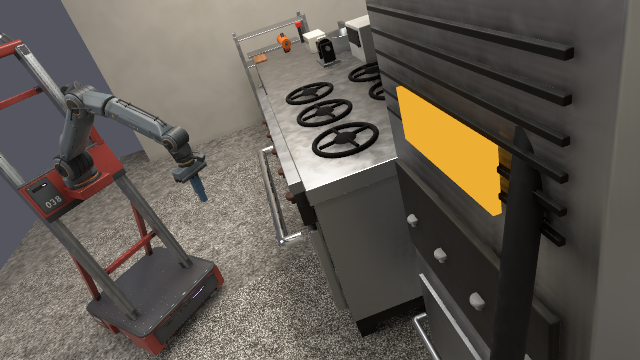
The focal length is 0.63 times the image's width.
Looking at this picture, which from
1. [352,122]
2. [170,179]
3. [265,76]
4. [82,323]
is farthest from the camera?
[170,179]

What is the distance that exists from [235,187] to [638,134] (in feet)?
10.563

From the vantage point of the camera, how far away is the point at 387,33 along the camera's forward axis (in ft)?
2.817

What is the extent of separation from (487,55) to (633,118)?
21.2 centimetres

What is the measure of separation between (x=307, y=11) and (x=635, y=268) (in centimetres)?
417.1

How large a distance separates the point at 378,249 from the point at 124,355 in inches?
60.56

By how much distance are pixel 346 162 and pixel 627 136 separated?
3.690 feet

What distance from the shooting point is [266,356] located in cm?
191.3

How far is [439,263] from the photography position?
3.456 feet

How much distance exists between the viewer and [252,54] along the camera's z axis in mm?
3691

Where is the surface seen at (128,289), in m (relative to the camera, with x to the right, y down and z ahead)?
(-1.099, 0.628, 2.326)

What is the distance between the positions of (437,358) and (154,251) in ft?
6.556

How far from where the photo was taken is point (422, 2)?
687 millimetres

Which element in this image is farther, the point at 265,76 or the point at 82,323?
the point at 265,76

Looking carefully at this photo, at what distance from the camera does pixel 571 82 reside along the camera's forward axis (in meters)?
0.426

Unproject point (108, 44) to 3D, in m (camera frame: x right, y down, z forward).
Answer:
(-2.050, -1.313, 3.928)

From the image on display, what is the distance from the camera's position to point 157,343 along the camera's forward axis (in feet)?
6.701

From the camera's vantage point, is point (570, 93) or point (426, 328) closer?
point (570, 93)

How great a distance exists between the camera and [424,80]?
795 mm

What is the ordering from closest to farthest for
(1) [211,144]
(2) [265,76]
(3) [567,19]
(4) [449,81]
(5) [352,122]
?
(3) [567,19] < (4) [449,81] < (5) [352,122] < (2) [265,76] < (1) [211,144]

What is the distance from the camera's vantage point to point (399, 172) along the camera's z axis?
1.118m

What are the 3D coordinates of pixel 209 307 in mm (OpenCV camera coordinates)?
(-627, 723, 2298)

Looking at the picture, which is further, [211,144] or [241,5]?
[211,144]
